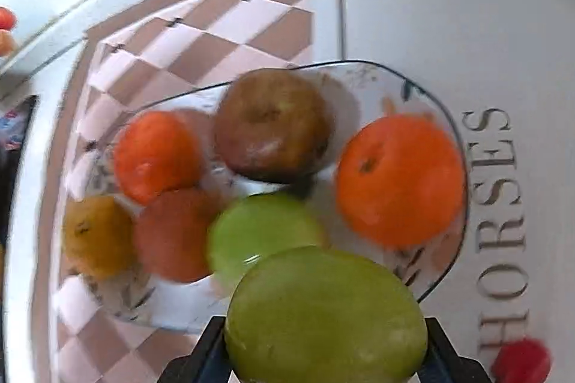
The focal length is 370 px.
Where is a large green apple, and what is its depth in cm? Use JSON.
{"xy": [323, 329], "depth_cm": 9.2}
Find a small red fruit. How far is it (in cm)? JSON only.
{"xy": [523, 364], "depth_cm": 15.1}
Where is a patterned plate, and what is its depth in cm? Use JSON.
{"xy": [360, 91], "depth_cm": 20.6}
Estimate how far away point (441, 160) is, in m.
0.150
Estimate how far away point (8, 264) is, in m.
0.331
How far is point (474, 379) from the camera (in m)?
0.082
